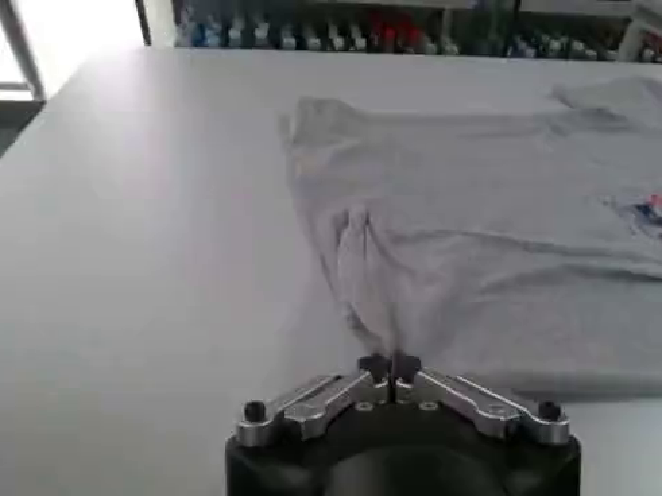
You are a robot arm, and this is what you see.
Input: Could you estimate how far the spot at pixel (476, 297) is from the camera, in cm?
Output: Approximately 28.0 cm
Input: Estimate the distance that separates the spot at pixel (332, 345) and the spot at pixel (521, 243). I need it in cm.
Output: Approximately 16.2 cm
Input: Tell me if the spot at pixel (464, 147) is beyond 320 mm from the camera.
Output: Yep
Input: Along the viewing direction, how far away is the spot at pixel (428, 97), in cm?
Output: Approximately 52.6 cm
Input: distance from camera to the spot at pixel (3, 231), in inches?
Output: Approximately 12.5 in
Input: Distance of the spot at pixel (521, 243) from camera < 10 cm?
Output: Nope
